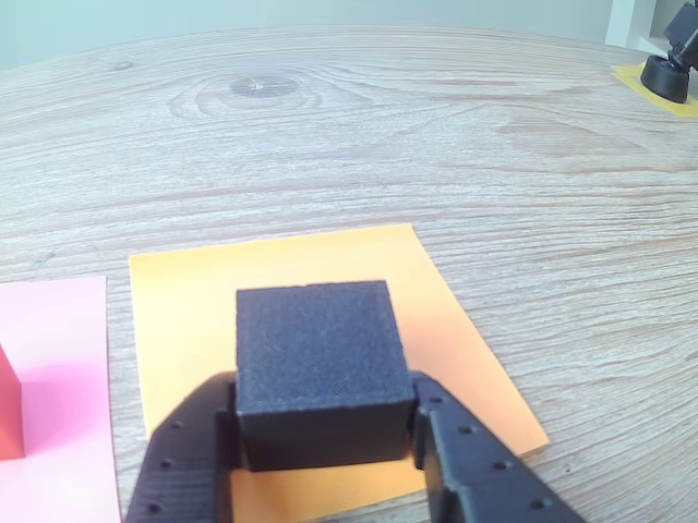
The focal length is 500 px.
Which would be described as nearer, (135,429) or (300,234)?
(135,429)

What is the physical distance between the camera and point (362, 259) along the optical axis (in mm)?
198

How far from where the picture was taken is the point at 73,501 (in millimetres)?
116

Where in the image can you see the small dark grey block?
(317, 365)

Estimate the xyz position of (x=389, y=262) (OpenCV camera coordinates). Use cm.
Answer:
(2.0, 0.6, 19.8)

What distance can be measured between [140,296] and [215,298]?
0.030 meters

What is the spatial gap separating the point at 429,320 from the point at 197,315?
8.3 cm

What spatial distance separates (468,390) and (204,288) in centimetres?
10.3

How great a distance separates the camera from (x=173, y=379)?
0.500 ft

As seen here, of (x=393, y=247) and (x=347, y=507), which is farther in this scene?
(x=393, y=247)

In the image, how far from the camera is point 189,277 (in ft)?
0.612

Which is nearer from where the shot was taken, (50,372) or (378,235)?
(50,372)

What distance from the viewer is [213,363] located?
0.158 m

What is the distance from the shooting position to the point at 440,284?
7.48 inches

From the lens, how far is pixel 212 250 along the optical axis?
7.82 inches

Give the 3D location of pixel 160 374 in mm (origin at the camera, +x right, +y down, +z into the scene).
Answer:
(-59, 42, 153)

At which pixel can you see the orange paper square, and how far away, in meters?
[453,339], 0.171 meters

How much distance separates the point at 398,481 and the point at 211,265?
0.110 m

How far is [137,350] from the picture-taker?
0.160 m
